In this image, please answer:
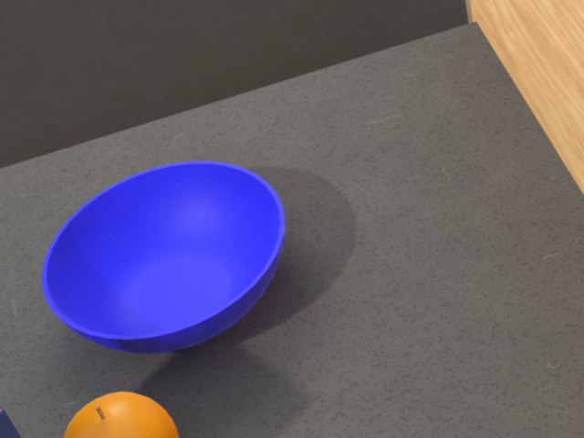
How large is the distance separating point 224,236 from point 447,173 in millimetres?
166

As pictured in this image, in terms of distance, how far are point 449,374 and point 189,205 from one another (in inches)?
9.38

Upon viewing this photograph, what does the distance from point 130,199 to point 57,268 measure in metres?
0.08

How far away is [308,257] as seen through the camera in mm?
810

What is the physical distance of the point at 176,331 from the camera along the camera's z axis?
71.1 cm

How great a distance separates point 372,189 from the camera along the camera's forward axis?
84.7 cm

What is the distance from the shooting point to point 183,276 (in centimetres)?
81.9

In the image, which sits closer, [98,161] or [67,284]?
[67,284]

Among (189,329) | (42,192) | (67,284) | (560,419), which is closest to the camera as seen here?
(560,419)

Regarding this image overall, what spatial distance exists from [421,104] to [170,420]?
0.35 metres

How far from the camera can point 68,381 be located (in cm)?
77.5

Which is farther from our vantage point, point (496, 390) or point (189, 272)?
point (189, 272)

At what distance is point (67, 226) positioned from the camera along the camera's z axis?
81.1 centimetres

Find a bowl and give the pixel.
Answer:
(166, 256)

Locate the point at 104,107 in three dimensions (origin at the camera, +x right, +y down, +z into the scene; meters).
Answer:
(-0.175, -0.104, 1.095)

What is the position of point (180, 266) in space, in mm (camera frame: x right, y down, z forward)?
(-79, 34, 827)

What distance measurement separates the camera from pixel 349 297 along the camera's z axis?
2.537 ft

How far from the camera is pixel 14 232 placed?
90.7 centimetres
